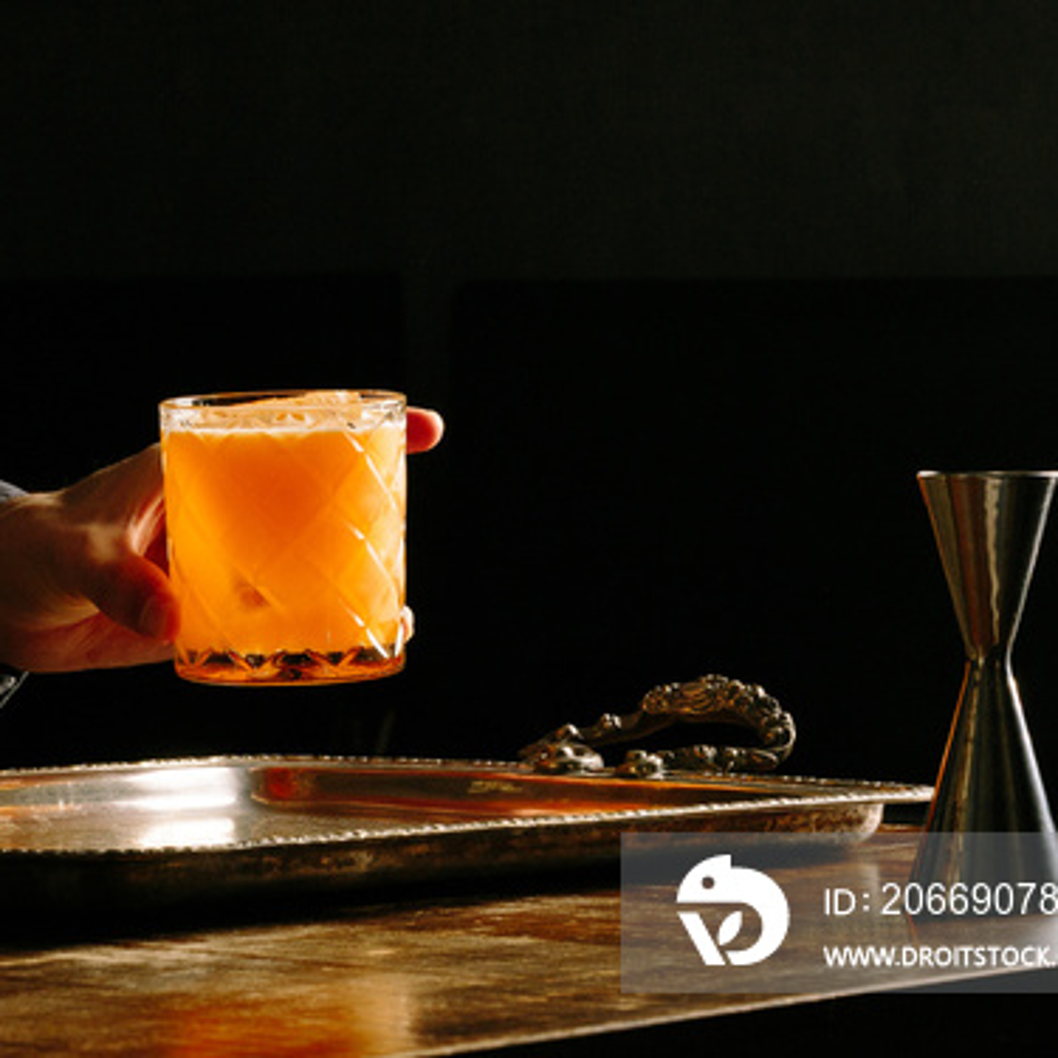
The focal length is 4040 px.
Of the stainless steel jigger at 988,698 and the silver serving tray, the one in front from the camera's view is the stainless steel jigger.
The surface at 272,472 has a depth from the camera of 1.4 meters.
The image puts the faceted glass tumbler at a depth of 1.4 meters.
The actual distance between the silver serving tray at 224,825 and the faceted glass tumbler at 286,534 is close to 0.2 meters.
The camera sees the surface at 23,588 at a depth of 1.6 meters.
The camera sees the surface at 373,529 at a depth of 1.4 meters.
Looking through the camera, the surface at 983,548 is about 1.3 meters away.
